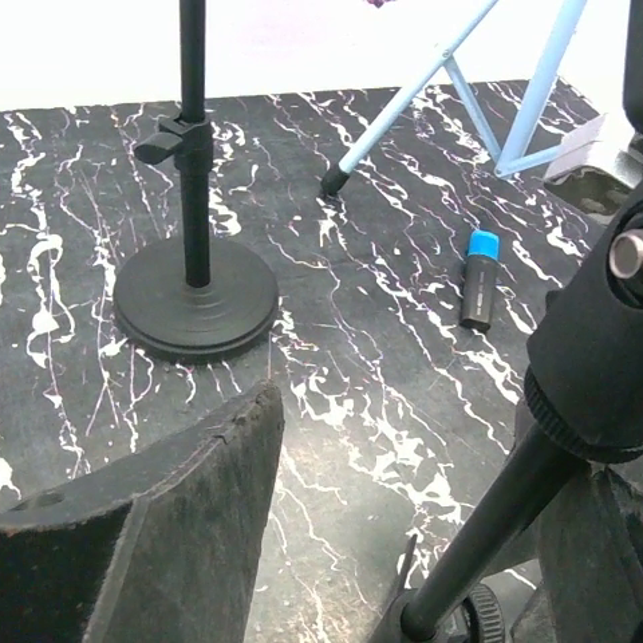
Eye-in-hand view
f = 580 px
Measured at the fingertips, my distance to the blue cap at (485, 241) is 0.38 m.
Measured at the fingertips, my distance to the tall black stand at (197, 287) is 0.29 m.
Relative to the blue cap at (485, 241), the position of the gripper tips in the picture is lower.
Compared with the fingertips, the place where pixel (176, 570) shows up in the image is lower.
